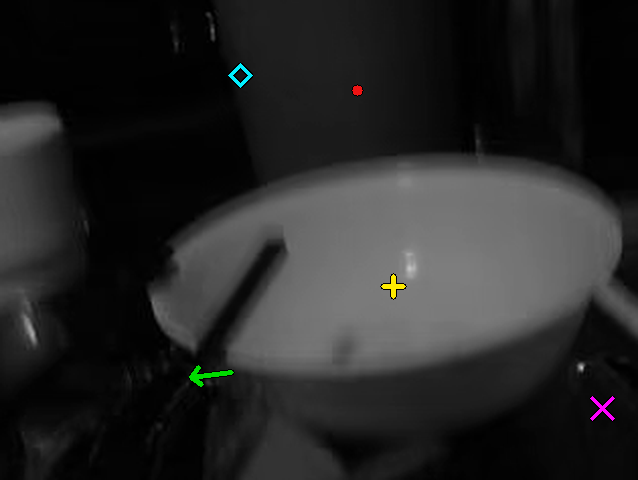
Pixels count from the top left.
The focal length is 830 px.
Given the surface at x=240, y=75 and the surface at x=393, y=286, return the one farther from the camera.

surface at x=240, y=75

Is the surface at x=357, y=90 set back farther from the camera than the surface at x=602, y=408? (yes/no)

yes

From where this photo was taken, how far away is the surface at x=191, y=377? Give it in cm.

10

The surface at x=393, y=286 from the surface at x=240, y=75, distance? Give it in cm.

15

